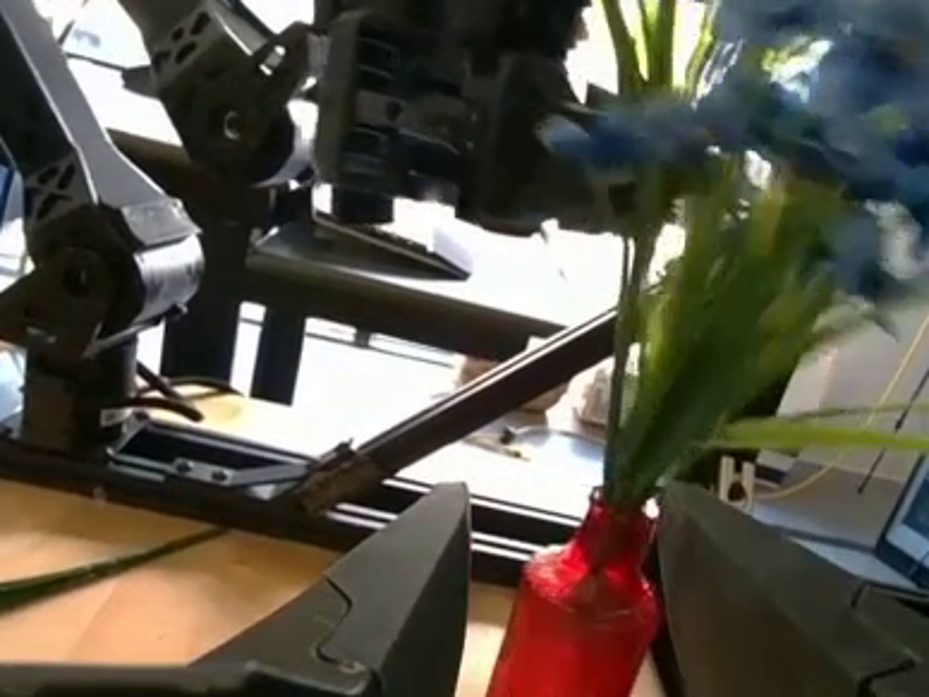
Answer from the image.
Is 3 inches more than the distance from the fingertips to the red vase @ (563,655)?

No.

